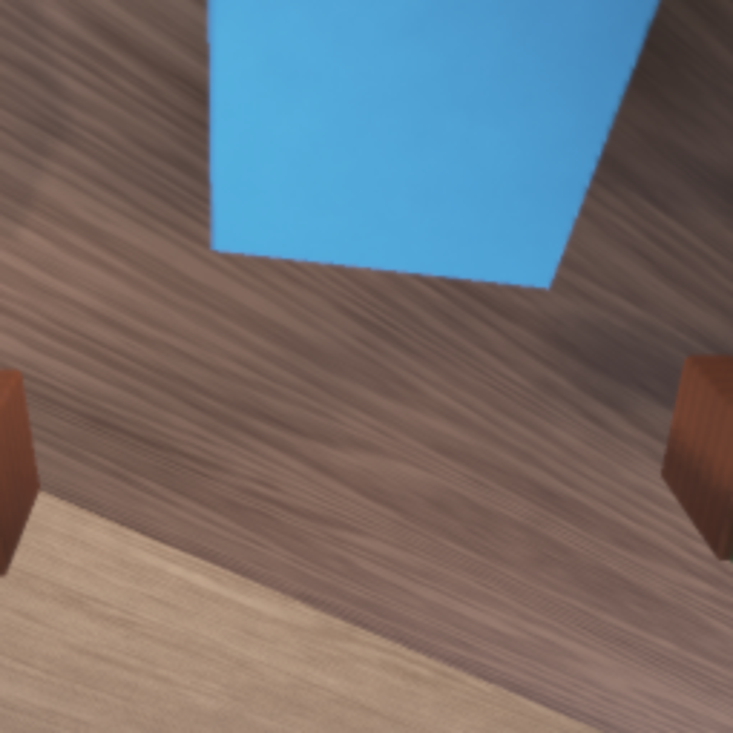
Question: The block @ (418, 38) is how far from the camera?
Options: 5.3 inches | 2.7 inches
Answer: 2.7 inches

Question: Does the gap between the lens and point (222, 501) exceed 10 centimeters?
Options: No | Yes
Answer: Yes

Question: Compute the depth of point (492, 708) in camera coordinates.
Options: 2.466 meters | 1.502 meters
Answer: 2.466 meters

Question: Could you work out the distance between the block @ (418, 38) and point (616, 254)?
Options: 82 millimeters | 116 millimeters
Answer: 82 millimeters

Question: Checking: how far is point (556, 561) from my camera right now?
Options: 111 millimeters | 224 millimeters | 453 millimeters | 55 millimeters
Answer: 224 millimeters

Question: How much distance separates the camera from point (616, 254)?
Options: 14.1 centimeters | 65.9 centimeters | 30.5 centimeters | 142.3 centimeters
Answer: 14.1 centimeters

